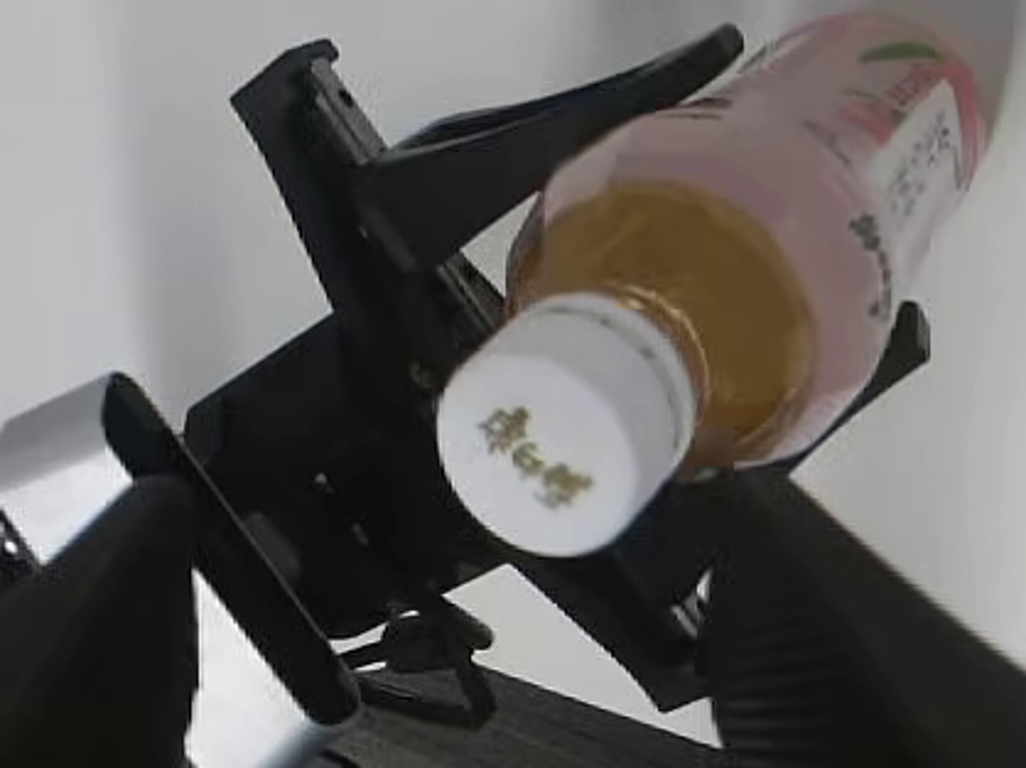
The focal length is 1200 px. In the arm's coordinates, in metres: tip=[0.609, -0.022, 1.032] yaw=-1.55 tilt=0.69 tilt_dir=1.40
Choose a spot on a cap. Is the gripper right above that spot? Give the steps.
Cap: pixel (560, 428)
Going straight down, the gripper lands at: (527, 508)
Gap right in the image: about 0.003 m
Gap up in the image: about 0.010 m
Image right, in the arm's axes = (cos(yaw), sin(yaw)) = (cos(-1.55), sin(-1.55)) = (0.021, -1.000)
Image up, in the arm's axes = (-sin(yaw), cos(yaw)) = (1.000, 0.021)
Move = gap right * image right + gap up * image up = 0.003 * (0.021, -1.000) + 0.010 * (1.000, 0.021) = (0.010, -0.003) m
New position = tip + move = (0.609, -0.022) + (0.010, -0.003) = (0.619, -0.025) m
Distance to move = sqrt(0.010^2 + (-0.003)^2) = 0.010 m
Lined up (within 0.02 m)? 0.010 < 0.02, so yes
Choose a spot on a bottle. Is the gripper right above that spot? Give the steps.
Bottle: pixel (781, 239)
Going straight down, the gripper lands at: (527, 508)
Gap right in the image: about 0.007 m
Gap up in the image: about 0.022 m
Image right, in the arm's axes = (cos(yaw), sin(yaw)) = (cos(-1.55), sin(-1.55)) = (0.021, -1.000)
Image up, in the arm's axes = (-sin(yaw), cos(yaw)) = (1.000, 0.021)
Move = gap right * image right + gap up * image up = 0.007 * (0.021, -1.000) + 0.022 * (1.000, 0.021) = (0.022, -0.007) m
New position = tip + move = (0.609, -0.022) + (0.022, -0.007) = (0.631, -0.029) m
Distance to move = sqrt(0.022^2 + (-0.007)^2) = 0.023 m
Lined up (within 0.02 m)? 0.023 >= 0.02, so no
